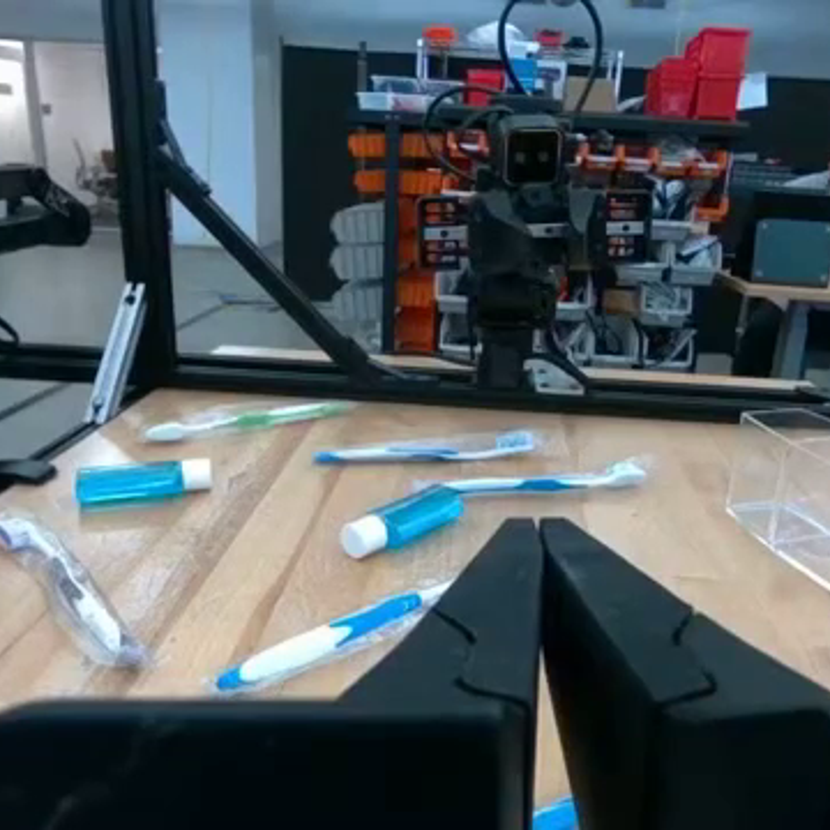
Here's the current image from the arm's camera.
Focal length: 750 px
**Question:** Where is the toothbrush at pixel (328, 642) vertically relative to where my hand is pointing, in the wrist camera image? Measure in m.
**Answer:** In the end effector frame, the vertical misalignment between the approach axis and the toothbrush at pixel (328, 642) is 0.181 m down.

**Question:** On which side, left or right, of the fingers is the toothbrush at pixel (328, 642)?
**Answer:** Horizontally, the toothbrush at pixel (328, 642) is offset from the gripper to the left.

**Question:** please estimate depth for the toothbrush at pixel (328, 642)
Measure in m.
**Answer:** The camera is separated from the toothbrush at pixel (328, 642) by 0.374 m.

